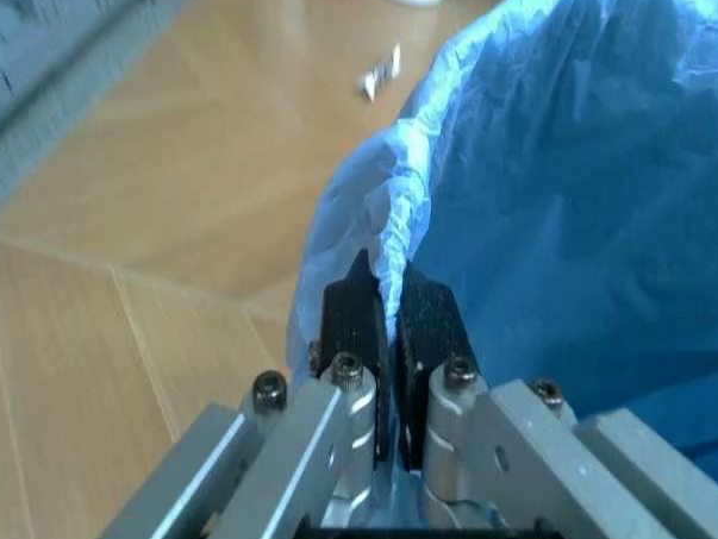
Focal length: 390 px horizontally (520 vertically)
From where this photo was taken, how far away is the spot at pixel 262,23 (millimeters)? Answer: 1052 mm
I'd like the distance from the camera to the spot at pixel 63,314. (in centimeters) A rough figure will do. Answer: 50 cm
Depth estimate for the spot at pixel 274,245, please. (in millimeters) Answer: 633 mm
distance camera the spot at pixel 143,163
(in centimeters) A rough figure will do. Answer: 67 cm
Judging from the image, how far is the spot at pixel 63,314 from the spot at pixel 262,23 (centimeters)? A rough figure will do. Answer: 79 cm
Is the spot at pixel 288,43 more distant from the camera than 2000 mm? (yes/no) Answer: no
